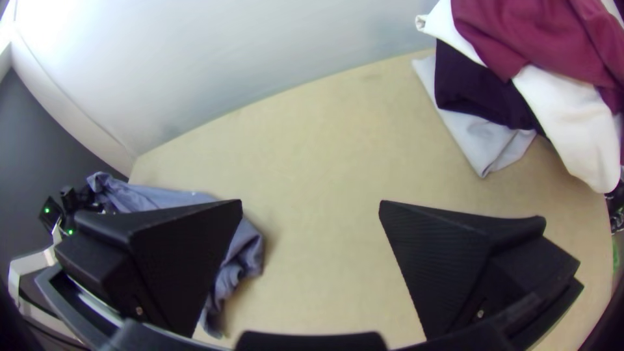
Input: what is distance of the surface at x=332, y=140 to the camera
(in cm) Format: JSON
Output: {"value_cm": 32}
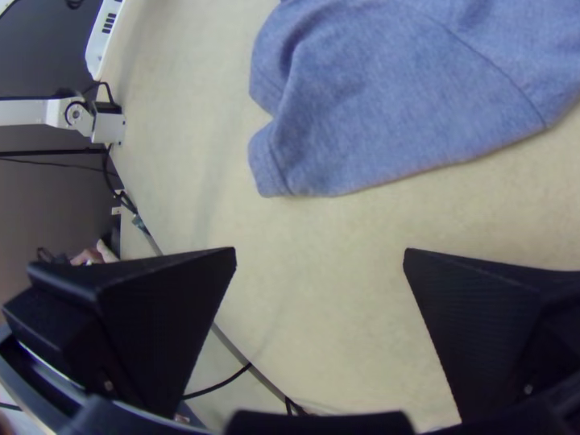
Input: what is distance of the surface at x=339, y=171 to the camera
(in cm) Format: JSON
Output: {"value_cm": 18}
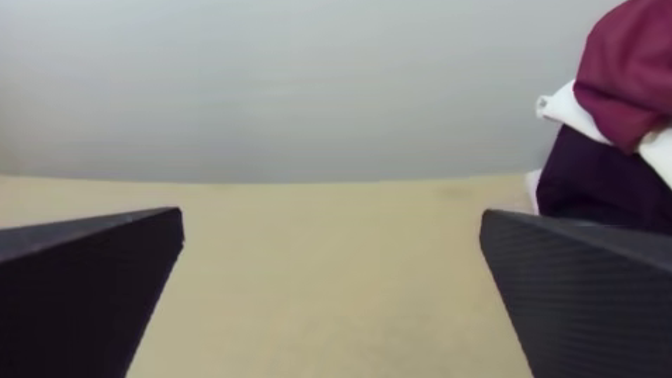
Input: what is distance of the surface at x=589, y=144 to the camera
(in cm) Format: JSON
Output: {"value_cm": 34}
